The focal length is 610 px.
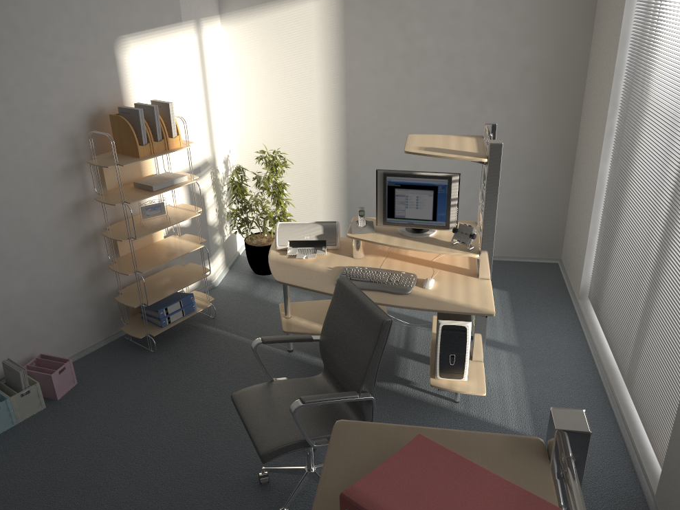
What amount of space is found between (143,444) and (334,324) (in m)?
1.41

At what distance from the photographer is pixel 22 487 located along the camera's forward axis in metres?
3.22

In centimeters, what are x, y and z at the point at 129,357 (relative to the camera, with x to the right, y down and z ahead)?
(-149, 72, 431)

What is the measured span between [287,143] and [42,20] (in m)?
2.32

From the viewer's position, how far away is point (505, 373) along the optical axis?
403 cm

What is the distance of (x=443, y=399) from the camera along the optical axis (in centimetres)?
380

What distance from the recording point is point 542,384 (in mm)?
3914

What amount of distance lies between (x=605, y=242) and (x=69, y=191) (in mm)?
3684

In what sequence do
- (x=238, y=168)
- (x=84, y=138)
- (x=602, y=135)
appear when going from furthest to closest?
1. (x=238, y=168)
2. (x=602, y=135)
3. (x=84, y=138)

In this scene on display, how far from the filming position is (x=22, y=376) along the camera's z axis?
3663 millimetres

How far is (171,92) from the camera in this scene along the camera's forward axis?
446cm

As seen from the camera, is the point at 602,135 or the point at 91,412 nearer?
the point at 91,412

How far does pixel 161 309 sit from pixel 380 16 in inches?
113

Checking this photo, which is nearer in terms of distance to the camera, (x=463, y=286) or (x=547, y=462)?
(x=547, y=462)

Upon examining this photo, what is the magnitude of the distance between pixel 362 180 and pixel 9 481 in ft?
11.6

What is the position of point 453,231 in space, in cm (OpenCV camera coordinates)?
(69, -14, 373)

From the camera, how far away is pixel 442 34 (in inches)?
193

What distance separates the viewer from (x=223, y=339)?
4.49m

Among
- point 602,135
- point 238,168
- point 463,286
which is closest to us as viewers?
point 463,286

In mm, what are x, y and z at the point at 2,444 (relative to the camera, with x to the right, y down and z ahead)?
(-1954, 1096, 3529)

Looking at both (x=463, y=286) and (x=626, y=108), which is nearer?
(x=463, y=286)

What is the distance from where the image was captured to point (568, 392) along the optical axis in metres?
3.84

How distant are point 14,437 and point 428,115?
151 inches
